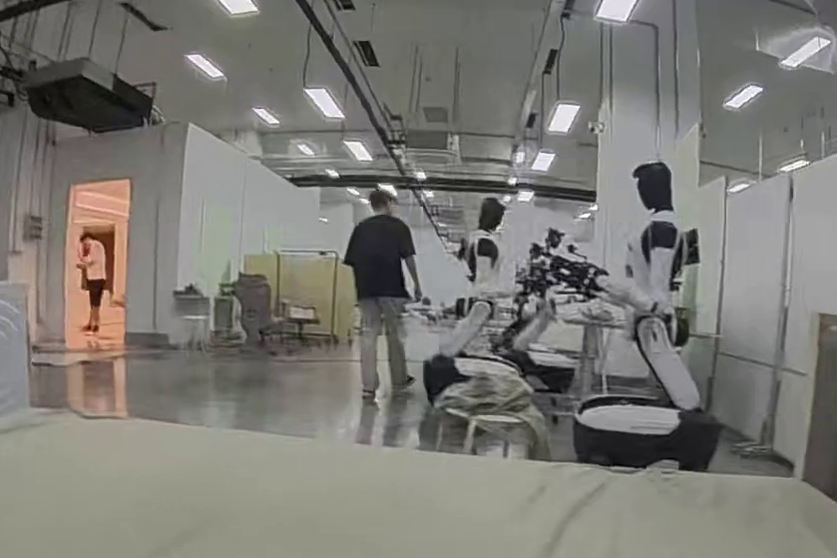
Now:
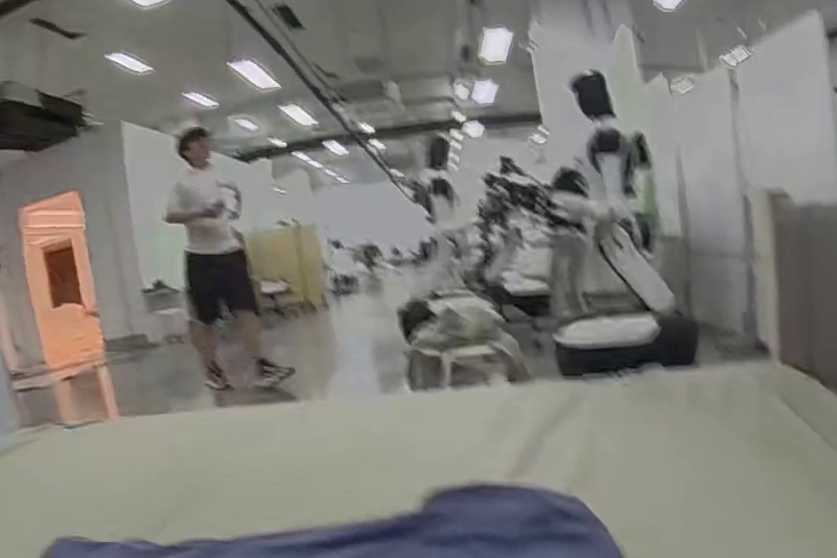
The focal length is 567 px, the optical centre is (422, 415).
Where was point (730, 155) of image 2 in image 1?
[777, 265]
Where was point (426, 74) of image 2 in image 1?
[490, 134]
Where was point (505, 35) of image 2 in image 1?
[572, 109]
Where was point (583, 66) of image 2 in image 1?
[648, 154]
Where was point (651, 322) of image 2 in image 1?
[673, 417]
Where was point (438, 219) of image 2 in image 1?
[478, 278]
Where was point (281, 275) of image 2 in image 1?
[312, 303]
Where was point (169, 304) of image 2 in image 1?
[197, 310]
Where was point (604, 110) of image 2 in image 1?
[663, 202]
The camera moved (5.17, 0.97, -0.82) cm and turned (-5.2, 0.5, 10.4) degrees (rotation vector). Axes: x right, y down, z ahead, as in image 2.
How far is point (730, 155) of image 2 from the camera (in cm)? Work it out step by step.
Same point in image 1: (777, 265)
Lens distortion: too large to triangulate
Estimated depth ≈ 299.7 cm
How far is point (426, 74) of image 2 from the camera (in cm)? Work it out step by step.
Same point in image 1: (490, 134)
Lens distortion: too large to triangulate
Estimated depth ≈ 788.7 cm
